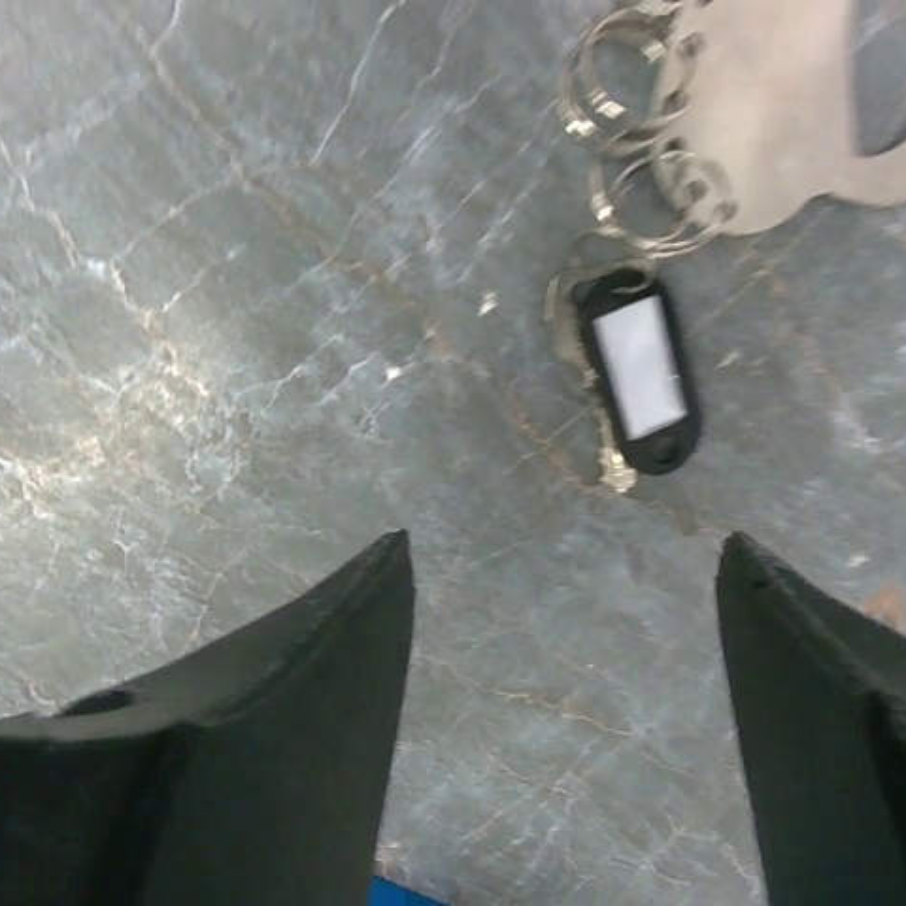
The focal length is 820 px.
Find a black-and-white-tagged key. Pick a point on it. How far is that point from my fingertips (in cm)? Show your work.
Where the fingertips would meet: at (564, 547), depth ≈ 15.0 cm
Black-and-white-tagged key: at (629, 335), depth ≈ 17.6 cm
Forward = object depth - fingertip depth = 17.6 - 15.0 = 2.6 cm
Right of the fingertips ≈ 1.4 cm
Down from the fingertips ≈ -4.3 cm
Distance = sqrt(forward^2 + right^2 + down^2) = sqrt(2.6^2 + 1.4^2 + (-4.3)^2) = 5.2 cm
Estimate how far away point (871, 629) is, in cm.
9.8
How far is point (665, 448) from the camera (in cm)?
19.0
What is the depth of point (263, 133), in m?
0.15
